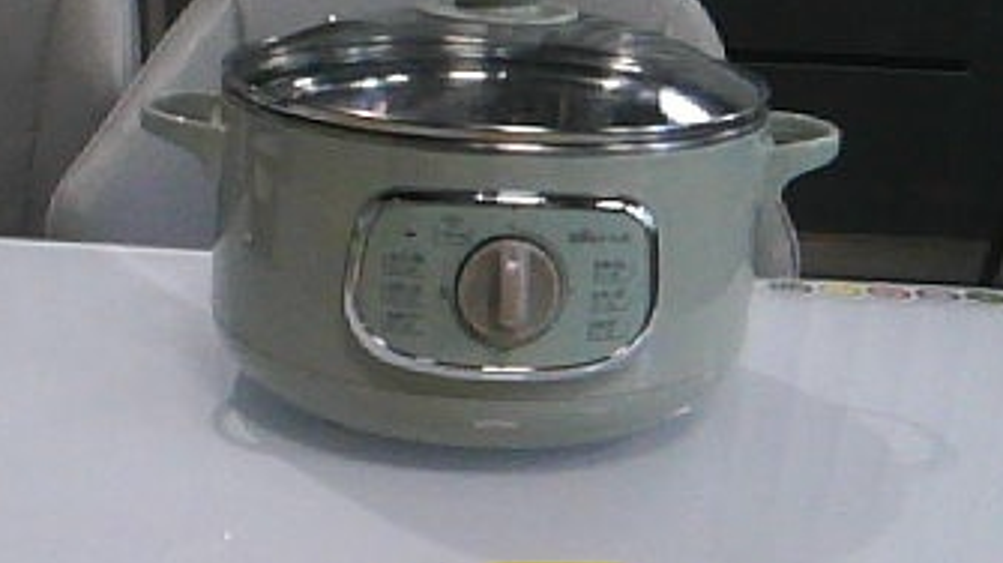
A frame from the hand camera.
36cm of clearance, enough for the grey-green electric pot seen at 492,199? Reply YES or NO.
YES
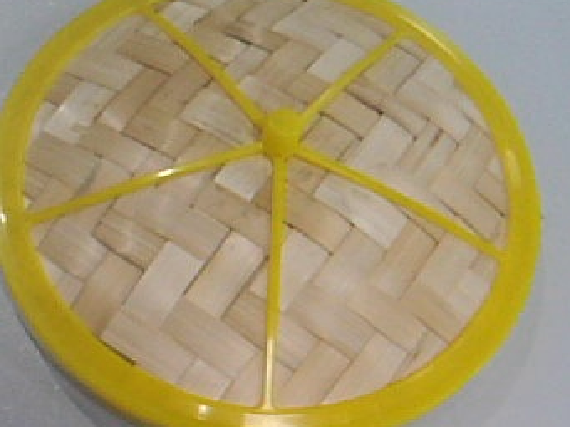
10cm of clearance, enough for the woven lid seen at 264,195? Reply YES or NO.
NO
